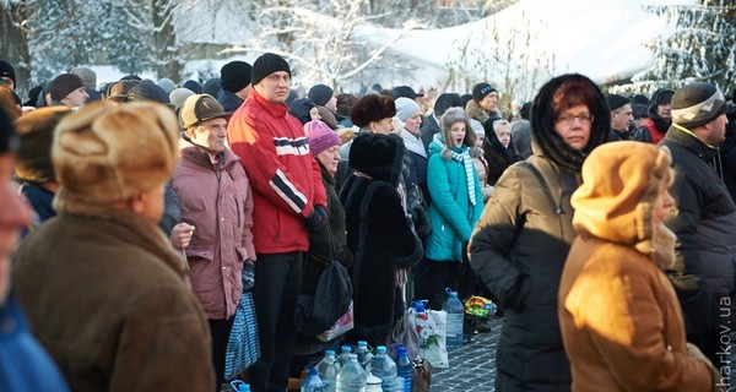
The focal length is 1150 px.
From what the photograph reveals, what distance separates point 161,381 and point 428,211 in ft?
23.7

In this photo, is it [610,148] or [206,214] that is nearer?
[610,148]

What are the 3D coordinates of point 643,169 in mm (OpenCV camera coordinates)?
(997, -95, 4156)

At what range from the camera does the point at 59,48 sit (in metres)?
33.1

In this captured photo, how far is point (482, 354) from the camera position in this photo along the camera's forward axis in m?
9.79

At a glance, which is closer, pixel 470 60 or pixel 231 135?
pixel 231 135

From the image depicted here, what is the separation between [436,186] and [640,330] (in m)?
6.07

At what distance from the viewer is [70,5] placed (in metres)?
31.9

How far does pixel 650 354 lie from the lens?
13.3 feet

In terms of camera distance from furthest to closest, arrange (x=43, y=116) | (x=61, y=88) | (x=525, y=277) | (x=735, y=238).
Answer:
(x=61, y=88) > (x=735, y=238) > (x=525, y=277) > (x=43, y=116)

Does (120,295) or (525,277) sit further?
(525,277)

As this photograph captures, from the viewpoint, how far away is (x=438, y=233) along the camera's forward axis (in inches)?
399

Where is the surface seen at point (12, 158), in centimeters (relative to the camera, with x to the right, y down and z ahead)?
(-74, -8, 239)

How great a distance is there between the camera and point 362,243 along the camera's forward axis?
26.9 feet

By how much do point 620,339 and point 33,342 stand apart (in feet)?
7.37

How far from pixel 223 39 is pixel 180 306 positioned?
3626cm

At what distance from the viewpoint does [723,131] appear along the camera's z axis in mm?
6945

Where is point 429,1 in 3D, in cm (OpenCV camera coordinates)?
(240, -752, 4441)

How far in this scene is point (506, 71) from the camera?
2250 centimetres

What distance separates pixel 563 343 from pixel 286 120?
3.45 metres

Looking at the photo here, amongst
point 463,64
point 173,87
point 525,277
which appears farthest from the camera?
point 463,64

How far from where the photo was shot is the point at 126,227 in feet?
10.6

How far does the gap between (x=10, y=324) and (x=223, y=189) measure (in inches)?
180
